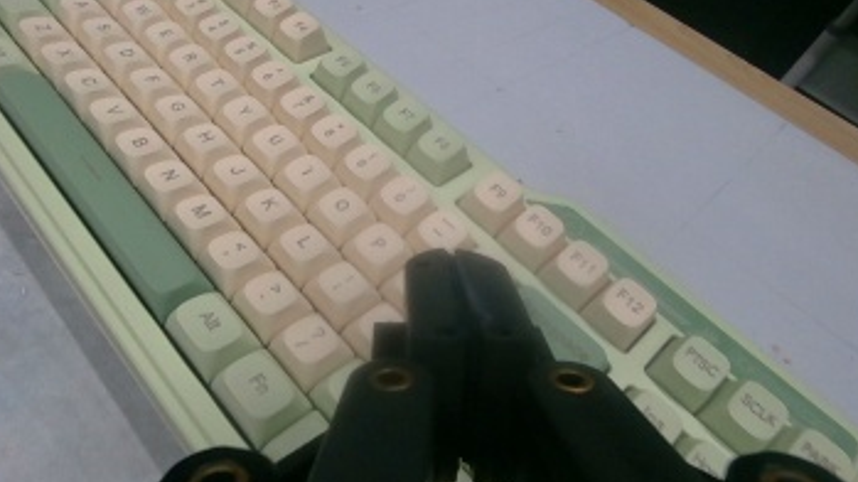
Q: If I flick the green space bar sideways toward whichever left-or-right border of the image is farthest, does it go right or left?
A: right
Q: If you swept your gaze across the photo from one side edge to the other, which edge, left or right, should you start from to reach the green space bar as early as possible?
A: left
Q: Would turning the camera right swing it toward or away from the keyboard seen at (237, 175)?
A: away from
